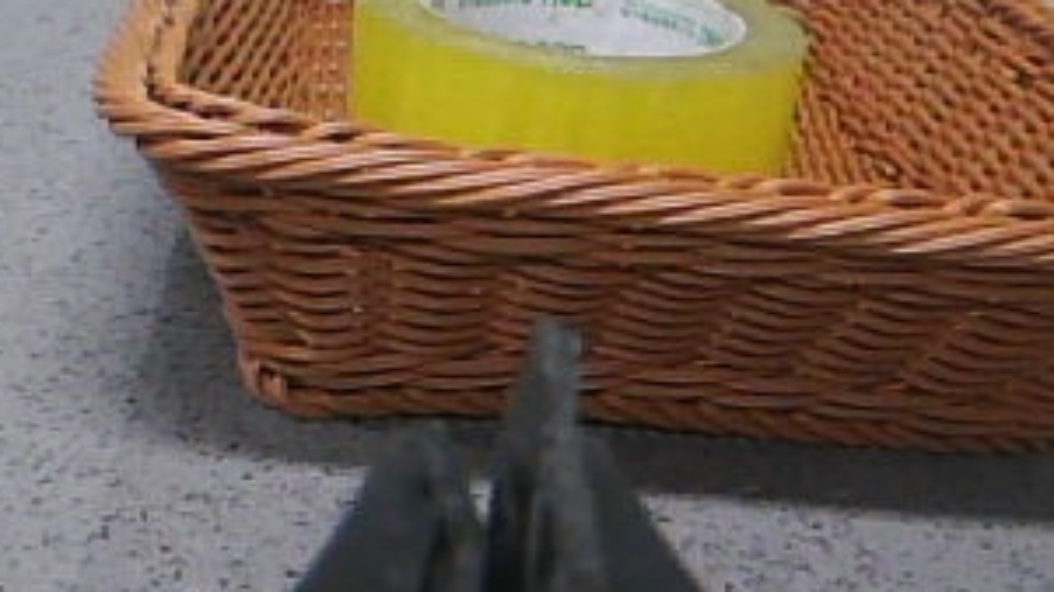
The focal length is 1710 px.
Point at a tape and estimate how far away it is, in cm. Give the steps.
Position in the image: (432, 40)
Edge pixels: (356, 30), (798, 79)
Span in pixels = sqrt((798 - 356)**2 + (79 - 30)**2) = 445 px
Physical span ~ 10.3 cm
Distance = focal length * physical span / span in pixels = 1710 * 10.3 / 445 = 39.6 cm
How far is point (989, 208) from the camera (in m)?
0.31
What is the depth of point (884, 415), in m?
0.35
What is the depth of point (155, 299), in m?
0.38
